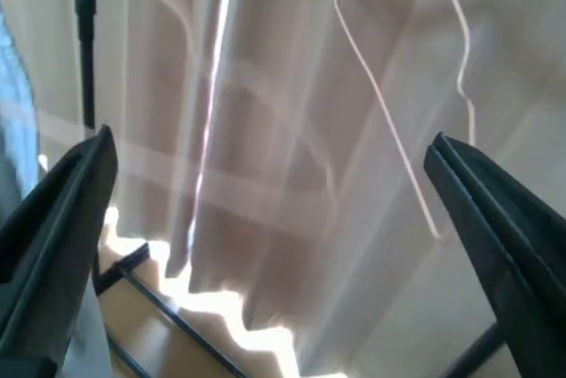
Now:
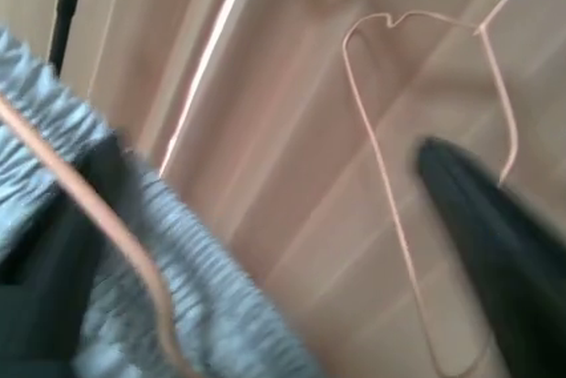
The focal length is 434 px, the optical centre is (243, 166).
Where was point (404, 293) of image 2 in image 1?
[449, 221]
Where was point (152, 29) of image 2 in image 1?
[165, 34]
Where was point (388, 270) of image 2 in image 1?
[429, 203]
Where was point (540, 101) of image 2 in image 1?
[528, 6]
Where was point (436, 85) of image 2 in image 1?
[429, 18]
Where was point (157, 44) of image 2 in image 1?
[172, 46]
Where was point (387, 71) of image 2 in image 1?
[381, 16]
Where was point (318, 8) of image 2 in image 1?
out of view
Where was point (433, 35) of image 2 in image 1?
out of view
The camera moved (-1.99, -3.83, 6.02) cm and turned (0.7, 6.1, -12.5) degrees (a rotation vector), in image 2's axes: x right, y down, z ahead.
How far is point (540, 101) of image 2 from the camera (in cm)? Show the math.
Same point in image 1: (528, 6)
Lens distortion: small
Without the rotation = (528, 6) rotated by (-0.7, -6.1, 12.5) degrees = (490, 78)
Disparity in x = 490 - 540 = -50 px
Pixels from centre = 490 - 243 = 247 px
Depth = (focal length × move right - pixels from centre × move ahead) / disparity = (434 × (-1.99) - 247 × 6.02) / (-50) = (-863.66 - 1486.94) / (-50) = -2350.6 / (-50) = 47.0 cm
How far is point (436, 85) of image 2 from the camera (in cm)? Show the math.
Same point in image 1: (429, 18)
Lens distortion: small
Without the rotation = (429, 18) rotated by (-0.7, -6.1, 12.5) degrees = (402, 67)
Disparity in x = 402 - 436 = -34 px
Pixels from centre = 402 - 243 = 159 px
Depth = (focal length × move right - pixels from centre × move ahead) / disparity = (434 × (-1.99) - 159 × 6.02) / (-34) = (-863.66 - 957.18) / (-34) = -1820.84 / (-34) = 53.6 cm
